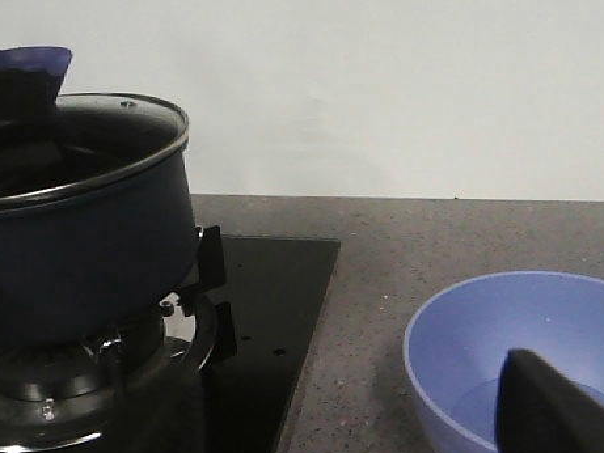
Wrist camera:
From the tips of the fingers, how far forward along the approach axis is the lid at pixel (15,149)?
around 0.24m
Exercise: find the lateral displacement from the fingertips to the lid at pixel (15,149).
left 0.18m
